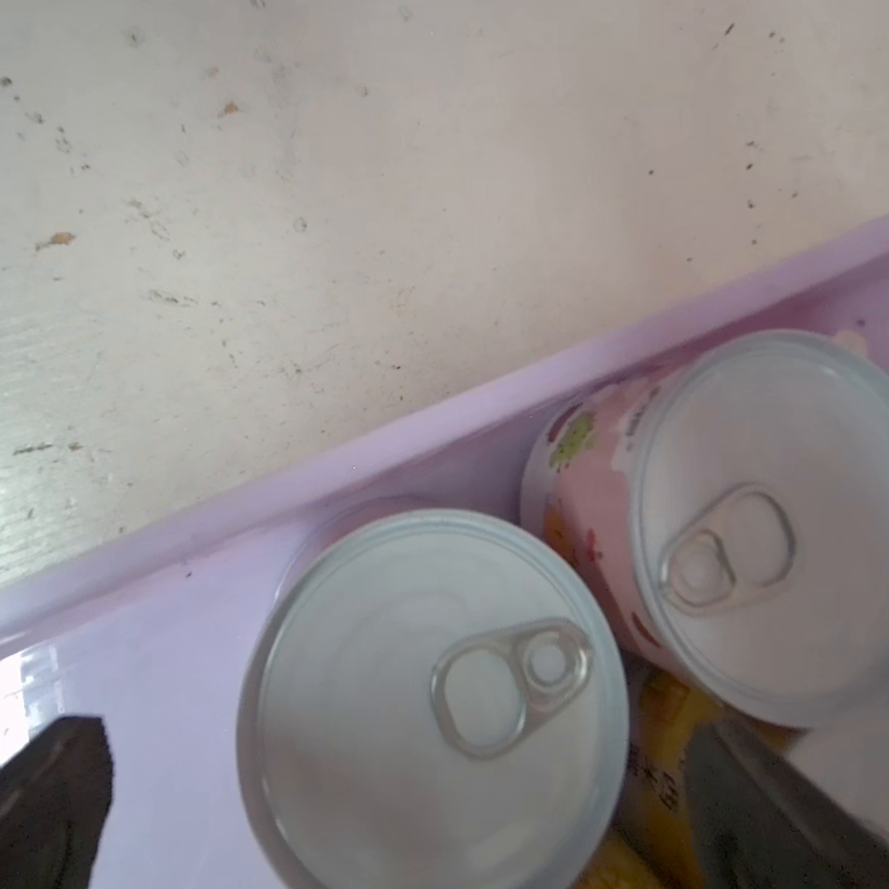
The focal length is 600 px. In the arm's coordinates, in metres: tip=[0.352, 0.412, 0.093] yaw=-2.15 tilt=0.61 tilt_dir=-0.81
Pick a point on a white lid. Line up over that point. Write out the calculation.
White lid: pixel (790, 486)
Going straight down, the gripper lands at: (395, 709)
Offset right in the picture ≈ 0.084 m
Offset up in the picture ≈ 0.041 m
Picture right, in the arm's axes = (cos(yaw), sin(yaw)) = (cos(-2.15), sin(-2.15)) = (-0.547, -0.837)
Picture up, in the arm's axes = (-sin(yaw), cos(yaw)) = (0.837, -0.547)
Move = offset right · picture right + offset up · picture up = 0.084 · (-0.547, -0.837) + 0.041 · (0.837, -0.547) = (-0.012, -0.093) m
New position = tip + move = (0.352, 0.412) + (-0.012, -0.093) = (0.340, 0.319) m
Distance to move = √((-0.012)² + (-0.093)²) = 0.094 m
Already lined up (within 0.02 m)? 0.094 ≥ 0.02, so no
